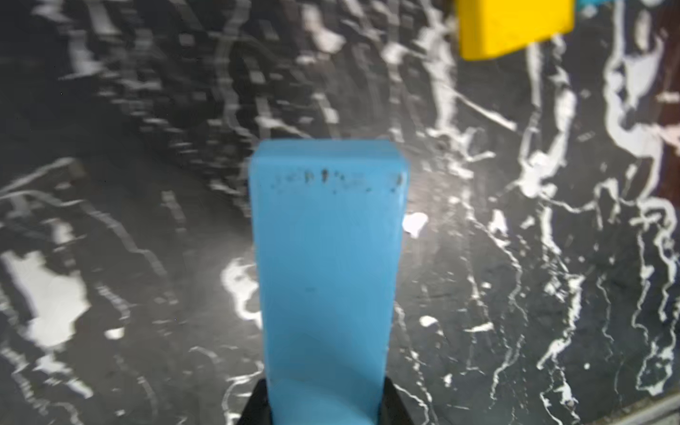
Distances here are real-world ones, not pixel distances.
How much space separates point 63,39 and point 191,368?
0.12m

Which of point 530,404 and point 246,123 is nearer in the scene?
point 246,123

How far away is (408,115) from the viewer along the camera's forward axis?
119 millimetres

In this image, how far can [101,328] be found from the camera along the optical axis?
0.13 metres

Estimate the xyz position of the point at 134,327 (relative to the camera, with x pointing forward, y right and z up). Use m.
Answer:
(0.128, -0.086, -0.045)

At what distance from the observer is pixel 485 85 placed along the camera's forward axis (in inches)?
4.76

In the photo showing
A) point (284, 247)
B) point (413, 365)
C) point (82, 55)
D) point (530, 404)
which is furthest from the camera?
point (530, 404)

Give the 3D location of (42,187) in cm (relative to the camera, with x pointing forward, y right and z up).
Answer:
(10.3, -10.0, 0.8)

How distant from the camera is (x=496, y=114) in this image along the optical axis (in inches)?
4.96

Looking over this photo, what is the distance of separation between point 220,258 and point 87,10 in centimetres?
8.4

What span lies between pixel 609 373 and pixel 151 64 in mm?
276

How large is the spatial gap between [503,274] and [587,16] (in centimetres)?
10.1

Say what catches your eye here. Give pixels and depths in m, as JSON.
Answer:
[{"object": "light-blue block", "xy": [326, 292], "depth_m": 0.064}]

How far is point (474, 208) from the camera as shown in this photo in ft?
0.46

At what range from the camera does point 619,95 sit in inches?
5.23

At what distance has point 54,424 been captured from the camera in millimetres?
139

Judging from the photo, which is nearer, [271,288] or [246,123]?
[271,288]

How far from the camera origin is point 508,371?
0.596ft
